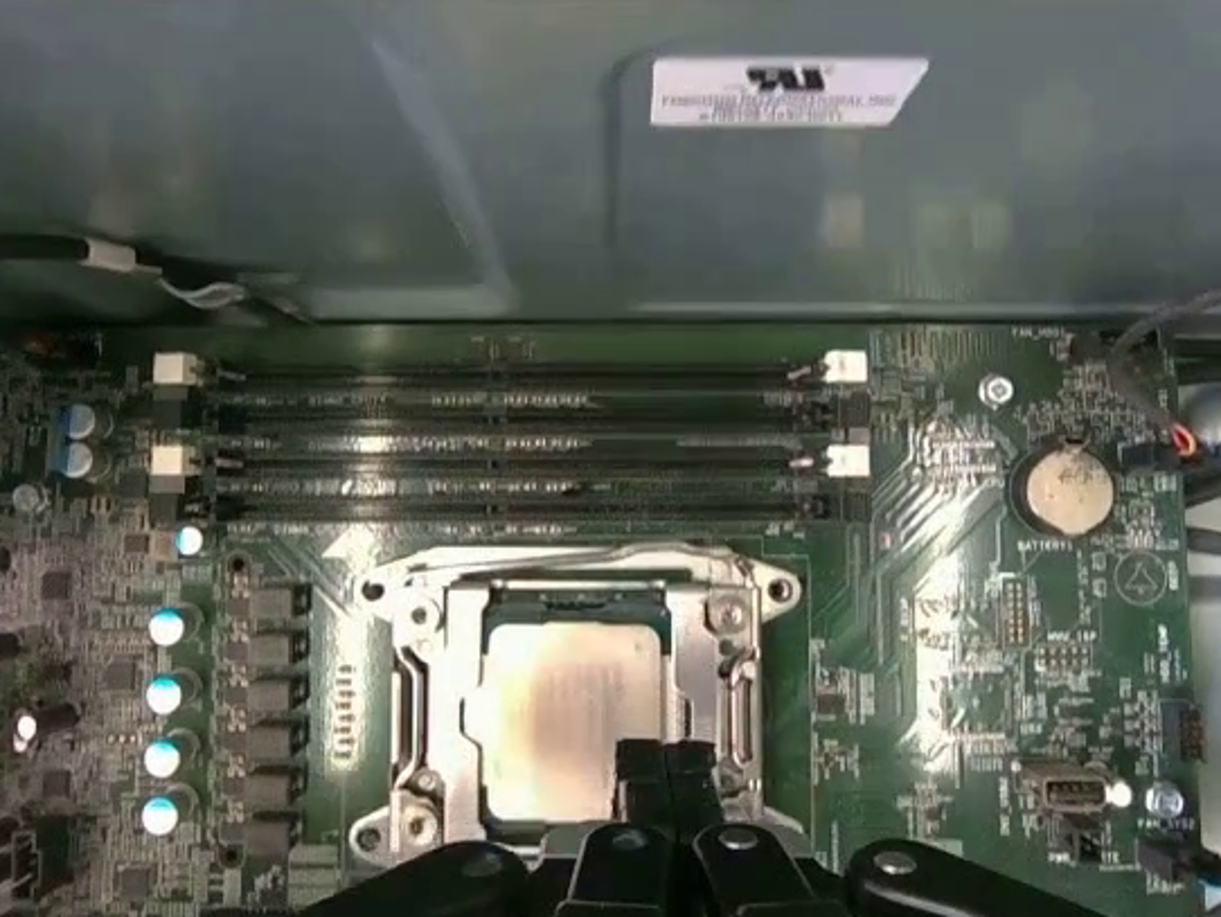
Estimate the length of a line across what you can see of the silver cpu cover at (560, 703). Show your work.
Actual span ≈ 8.2 cm
Endpoints: (393, 706), (760, 701)
Span in the image = sqrt((760 - 393)^2 + (706 - 701)^2) = 367 px
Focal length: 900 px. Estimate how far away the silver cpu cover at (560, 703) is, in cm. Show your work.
Distance = focal length * actual span / span in the image = 900 * 8.2 / 367 = 20.1 cm
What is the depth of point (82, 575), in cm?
20.7
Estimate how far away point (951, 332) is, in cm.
21.2
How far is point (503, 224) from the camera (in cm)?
15.0
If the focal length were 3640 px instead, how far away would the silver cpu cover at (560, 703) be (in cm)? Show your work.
Distance = focal length * actual span / span in the image = 3640 * 8.2 / 367 = 81.3 cm
